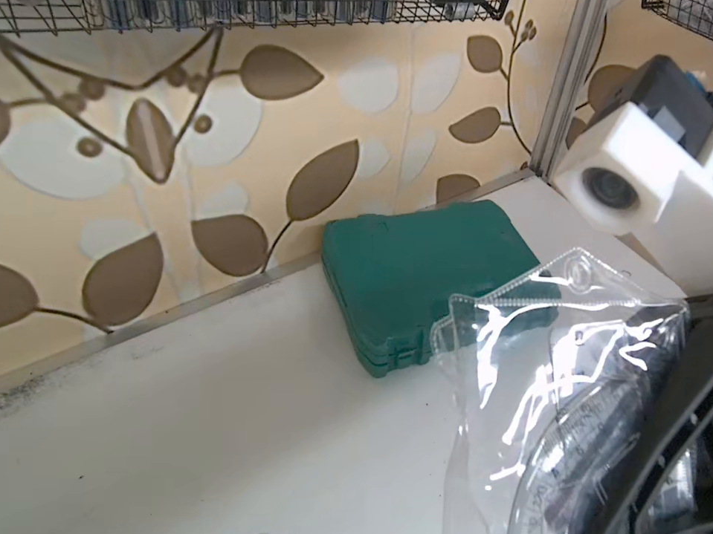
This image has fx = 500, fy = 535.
(1) If I'm looking through this camera, how far away is the surface at (340, 68)?
a: 0.288 m
b: 0.559 m
Solution: b
(2) Say which is more distant from the camera: the surface at (658, 348) or the surface at (666, 44).
a: the surface at (658, 348)
b: the surface at (666, 44)
Solution: b
(3) In this picture, how far from the camera is the surface at (684, 163)?
a: 0.075 m
b: 0.263 m
c: 0.141 m
d: 0.040 m
Solution: c
(4) Can you estimate how far the surface at (649, 21) is from the surface at (692, 185)?
a: 0.663 m
b: 0.431 m
Solution: a
(5) What's the spatial distance between the surface at (340, 68) and the surface at (658, 348)?
a: 0.107 m
b: 0.226 m
c: 0.480 m
Solution: c
(6) What depth would a depth sensor at the camera report for the surface at (649, 21)?
a: 0.325 m
b: 0.641 m
c: 0.084 m
d: 0.165 m
Solution: b
(7) I want to know how far the surface at (666, 44) is from the surface at (684, 163).
a: 0.647 m
b: 1.114 m
Solution: a
